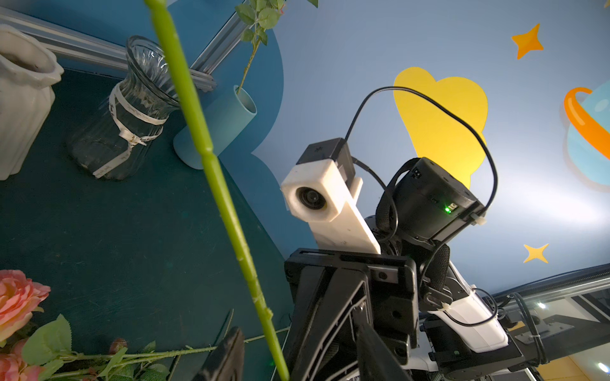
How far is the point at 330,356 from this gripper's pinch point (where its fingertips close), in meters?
0.050

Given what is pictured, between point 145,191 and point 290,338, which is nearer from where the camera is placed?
point 290,338

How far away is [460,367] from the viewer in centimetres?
35.5

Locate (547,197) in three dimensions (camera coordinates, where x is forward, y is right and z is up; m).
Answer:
(0.571, 0.662, 0.026)

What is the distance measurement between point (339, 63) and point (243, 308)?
624 mm

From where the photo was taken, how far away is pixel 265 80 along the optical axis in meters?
0.606

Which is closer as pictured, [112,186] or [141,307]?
[141,307]

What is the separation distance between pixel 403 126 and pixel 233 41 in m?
0.503

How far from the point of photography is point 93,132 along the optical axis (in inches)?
12.16

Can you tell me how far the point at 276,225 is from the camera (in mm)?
754

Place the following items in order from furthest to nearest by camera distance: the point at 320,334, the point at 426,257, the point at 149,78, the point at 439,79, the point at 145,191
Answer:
the point at 439,79
the point at 145,191
the point at 149,78
the point at 426,257
the point at 320,334

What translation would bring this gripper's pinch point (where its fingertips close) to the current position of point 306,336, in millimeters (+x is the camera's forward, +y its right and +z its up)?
(23, 3, -16)

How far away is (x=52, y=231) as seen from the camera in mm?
286

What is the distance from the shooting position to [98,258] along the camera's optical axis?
0.315 metres

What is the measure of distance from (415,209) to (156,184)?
475 millimetres

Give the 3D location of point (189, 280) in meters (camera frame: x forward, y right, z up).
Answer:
(0.418, -0.218, -0.133)

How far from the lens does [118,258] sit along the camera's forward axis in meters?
0.335

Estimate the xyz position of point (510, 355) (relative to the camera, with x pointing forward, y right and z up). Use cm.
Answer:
(31.8, 31.4, -20.7)

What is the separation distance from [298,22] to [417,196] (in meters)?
0.575

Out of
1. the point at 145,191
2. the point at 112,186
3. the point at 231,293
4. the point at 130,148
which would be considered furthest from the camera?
the point at 231,293

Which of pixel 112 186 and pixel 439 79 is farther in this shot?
pixel 439 79

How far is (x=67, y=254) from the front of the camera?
289mm

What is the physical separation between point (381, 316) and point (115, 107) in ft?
1.279

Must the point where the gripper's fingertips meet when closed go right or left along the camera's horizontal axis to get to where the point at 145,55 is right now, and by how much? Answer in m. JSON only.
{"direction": "left", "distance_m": 0.201}

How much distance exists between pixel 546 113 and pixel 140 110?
84.3 centimetres

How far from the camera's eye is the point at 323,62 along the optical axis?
22.31 inches

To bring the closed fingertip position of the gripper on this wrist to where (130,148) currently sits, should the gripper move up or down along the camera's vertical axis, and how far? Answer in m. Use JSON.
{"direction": "up", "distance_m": 0.132}
